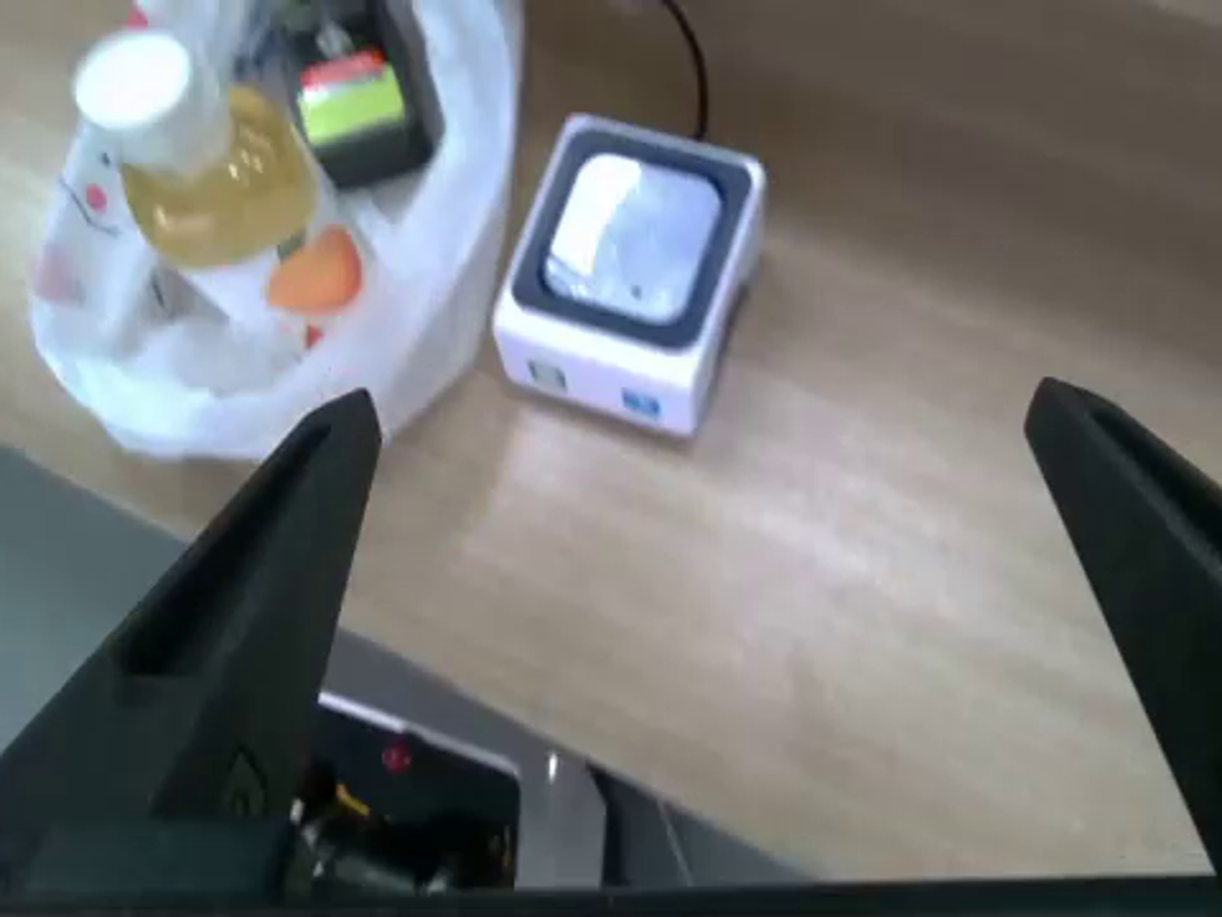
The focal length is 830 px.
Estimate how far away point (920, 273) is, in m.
0.432
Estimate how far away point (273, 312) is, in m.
0.330
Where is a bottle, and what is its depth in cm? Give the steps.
Location: (232, 199)
Endpoints: (143, 233), (293, 133)
Size in the image = sqrt((293 - 143)^2 + (233 - 133)^2) = 180 px
Real size: about 6.3 cm
Distance = focal length * real size / size in the image = 830 * 6.3 / 180 = 29.1 cm
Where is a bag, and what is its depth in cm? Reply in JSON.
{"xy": [197, 390], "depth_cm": 32.9}
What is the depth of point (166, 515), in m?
0.396
